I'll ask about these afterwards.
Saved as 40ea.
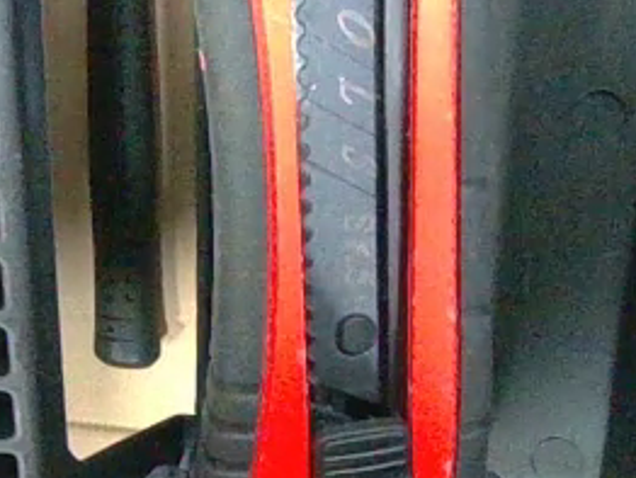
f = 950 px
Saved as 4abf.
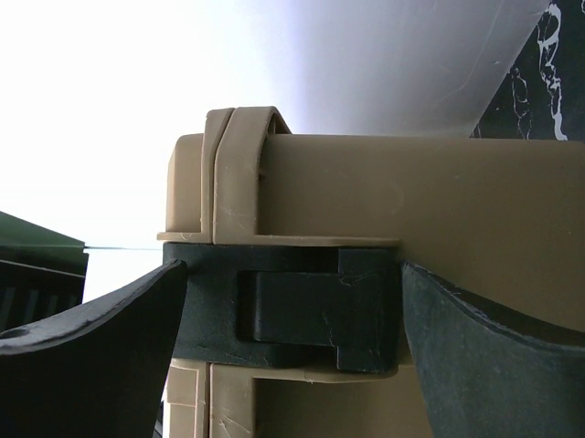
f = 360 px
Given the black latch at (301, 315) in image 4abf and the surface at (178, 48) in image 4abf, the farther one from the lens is the surface at (178, 48) in image 4abf.
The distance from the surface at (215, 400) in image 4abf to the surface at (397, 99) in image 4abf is 0.286m.
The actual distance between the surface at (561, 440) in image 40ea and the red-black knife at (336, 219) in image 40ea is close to 0.061m.
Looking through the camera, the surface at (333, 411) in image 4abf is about 0.153m away.
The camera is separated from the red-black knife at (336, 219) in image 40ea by 0.112m.
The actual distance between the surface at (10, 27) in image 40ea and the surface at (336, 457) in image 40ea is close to 0.060m.
